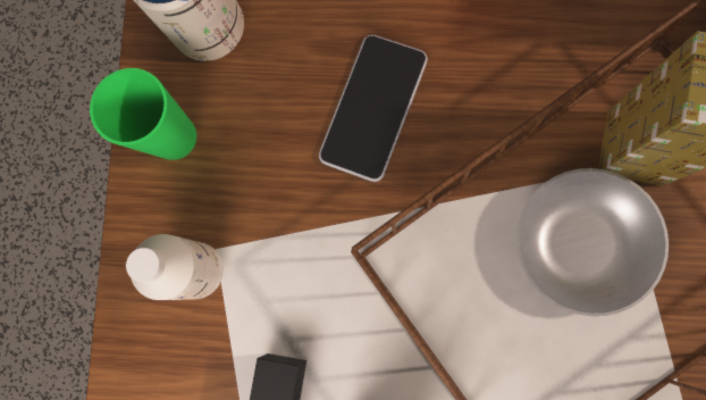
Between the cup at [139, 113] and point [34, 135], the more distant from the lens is point [34, 135].
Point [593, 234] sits 0.605 meters from the camera.
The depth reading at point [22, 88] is 1.652 meters.
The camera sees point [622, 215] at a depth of 0.601 meters.
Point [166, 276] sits 0.528 meters from the camera.
